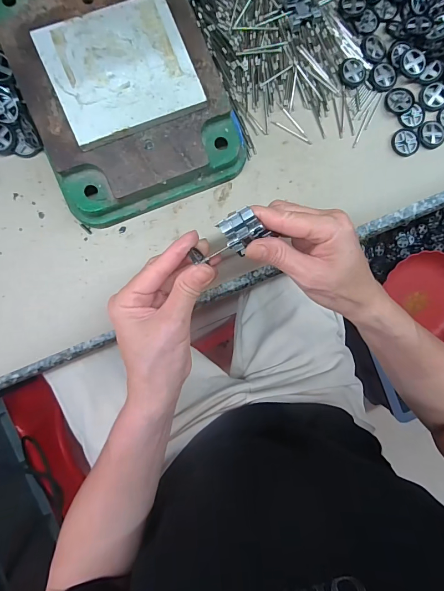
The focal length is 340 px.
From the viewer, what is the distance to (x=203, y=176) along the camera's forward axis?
303mm

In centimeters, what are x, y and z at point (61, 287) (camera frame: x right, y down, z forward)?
(-14.5, -0.8, 30.9)

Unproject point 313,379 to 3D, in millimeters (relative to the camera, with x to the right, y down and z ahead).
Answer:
(130, 118, 480)

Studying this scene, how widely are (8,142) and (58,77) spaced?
0.265 ft

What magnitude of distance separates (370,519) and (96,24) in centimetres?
45.8

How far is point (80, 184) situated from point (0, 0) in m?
0.161

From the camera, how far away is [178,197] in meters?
0.308

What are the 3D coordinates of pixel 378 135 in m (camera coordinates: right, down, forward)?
(0.157, -0.161, 0.332)

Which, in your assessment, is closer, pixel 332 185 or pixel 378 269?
pixel 332 185

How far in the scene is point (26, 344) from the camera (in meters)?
0.311

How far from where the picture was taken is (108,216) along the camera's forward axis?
0.298 m

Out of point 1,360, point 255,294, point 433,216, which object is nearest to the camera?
point 1,360

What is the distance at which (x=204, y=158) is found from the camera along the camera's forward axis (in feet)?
0.917

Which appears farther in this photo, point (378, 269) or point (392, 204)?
point (378, 269)

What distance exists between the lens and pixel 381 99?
330mm

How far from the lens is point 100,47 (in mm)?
258

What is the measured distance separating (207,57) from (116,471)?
34.8cm

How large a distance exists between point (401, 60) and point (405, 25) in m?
0.037

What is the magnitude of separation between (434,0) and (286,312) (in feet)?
1.277

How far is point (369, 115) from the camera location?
1.084ft

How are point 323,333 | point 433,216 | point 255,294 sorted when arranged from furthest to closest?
1. point 433,216
2. point 255,294
3. point 323,333

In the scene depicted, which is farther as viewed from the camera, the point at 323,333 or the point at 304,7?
the point at 323,333

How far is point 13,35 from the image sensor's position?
0.262m
